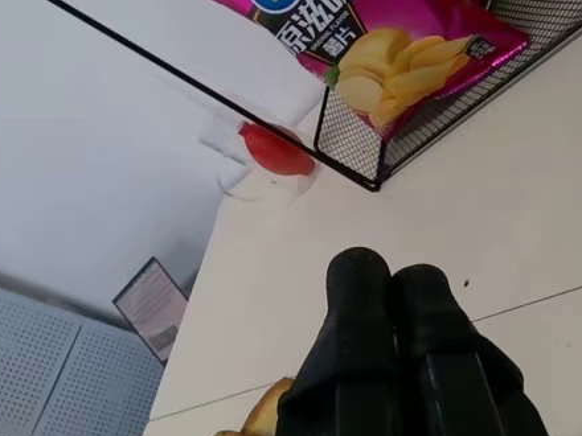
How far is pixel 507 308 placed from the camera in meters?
0.243

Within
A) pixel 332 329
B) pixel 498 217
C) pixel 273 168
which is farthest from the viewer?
pixel 273 168

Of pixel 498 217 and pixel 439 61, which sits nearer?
pixel 498 217

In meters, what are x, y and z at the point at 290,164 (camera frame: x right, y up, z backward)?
(0.000, 0.056, -0.557)

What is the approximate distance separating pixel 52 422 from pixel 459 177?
4.643 ft

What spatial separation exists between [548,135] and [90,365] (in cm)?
147.9

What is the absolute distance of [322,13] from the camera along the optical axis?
330 millimetres

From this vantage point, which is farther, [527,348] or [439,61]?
[439,61]

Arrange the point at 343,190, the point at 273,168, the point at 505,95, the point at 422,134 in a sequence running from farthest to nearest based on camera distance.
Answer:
the point at 273,168 → the point at 343,190 → the point at 422,134 → the point at 505,95

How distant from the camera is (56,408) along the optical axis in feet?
4.626

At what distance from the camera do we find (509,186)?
0.284 meters

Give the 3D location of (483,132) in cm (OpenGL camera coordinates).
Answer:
(12.4, 5.5, -33.1)

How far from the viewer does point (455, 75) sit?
353 millimetres

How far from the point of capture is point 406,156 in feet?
1.282

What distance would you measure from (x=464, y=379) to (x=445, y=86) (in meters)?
0.331

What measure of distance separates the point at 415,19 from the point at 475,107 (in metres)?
0.071

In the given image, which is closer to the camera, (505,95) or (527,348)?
(527,348)

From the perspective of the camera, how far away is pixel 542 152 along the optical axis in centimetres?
27.4

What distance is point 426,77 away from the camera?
353mm

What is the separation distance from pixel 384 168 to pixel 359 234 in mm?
57

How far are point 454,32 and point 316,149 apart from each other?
13.1cm

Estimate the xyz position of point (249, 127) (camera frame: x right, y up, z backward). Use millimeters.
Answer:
(-42, 93, -549)

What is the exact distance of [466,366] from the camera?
0.067 m
